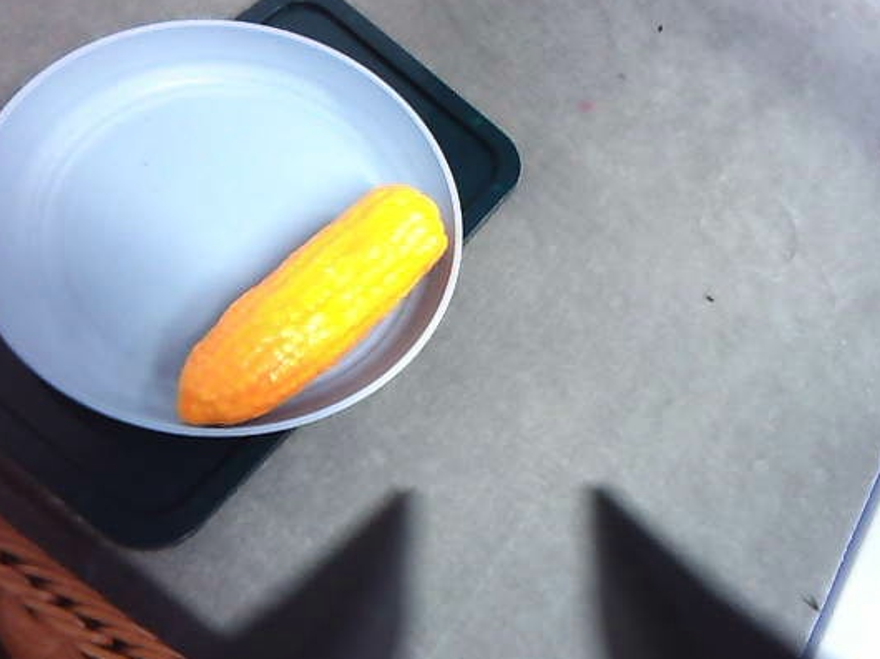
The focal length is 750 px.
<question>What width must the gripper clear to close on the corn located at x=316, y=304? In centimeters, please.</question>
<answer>About 4.6 centimeters</answer>
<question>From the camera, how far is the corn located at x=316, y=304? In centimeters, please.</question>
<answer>About 30.3 centimeters</answer>
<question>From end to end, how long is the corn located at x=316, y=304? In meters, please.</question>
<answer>About 0.137 meters</answer>
